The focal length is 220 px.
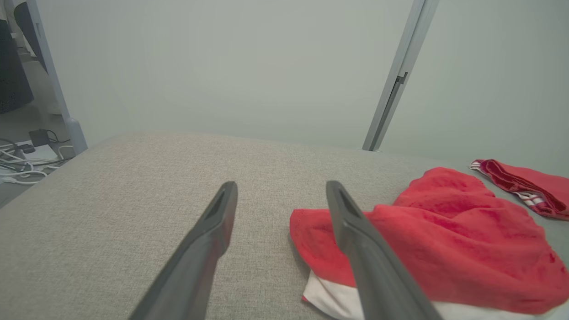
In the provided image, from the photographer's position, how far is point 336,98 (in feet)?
2.275

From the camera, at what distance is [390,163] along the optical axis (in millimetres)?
414

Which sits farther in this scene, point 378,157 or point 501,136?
point 501,136

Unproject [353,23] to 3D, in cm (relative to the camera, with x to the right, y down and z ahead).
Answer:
(18.2, -36.3, 60.5)

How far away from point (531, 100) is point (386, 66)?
546mm

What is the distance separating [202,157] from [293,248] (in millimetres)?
212

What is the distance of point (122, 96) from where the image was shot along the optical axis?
66.3 cm

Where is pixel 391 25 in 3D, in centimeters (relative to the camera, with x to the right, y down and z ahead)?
(29.1, -36.4, 61.3)

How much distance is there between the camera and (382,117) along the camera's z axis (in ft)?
2.438

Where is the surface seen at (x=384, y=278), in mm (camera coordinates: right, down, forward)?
(27, 32, 59)

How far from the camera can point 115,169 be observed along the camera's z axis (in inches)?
11.92

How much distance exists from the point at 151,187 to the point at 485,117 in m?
0.993

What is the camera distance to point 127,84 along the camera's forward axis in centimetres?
64.7

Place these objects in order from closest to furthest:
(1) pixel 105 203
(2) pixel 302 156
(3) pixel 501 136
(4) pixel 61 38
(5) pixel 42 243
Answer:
1. (5) pixel 42 243
2. (1) pixel 105 203
3. (2) pixel 302 156
4. (4) pixel 61 38
5. (3) pixel 501 136

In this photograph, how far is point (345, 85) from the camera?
0.679m

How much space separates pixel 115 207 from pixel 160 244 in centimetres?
8.1

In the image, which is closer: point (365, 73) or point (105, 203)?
point (105, 203)

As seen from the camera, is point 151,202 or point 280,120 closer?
point 151,202

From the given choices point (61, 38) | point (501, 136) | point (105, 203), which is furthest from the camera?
point (501, 136)

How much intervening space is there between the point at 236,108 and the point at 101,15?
40.1cm

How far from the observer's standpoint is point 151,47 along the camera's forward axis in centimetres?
60.7

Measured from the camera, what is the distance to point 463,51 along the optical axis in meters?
0.652

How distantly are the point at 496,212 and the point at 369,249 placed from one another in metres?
0.206
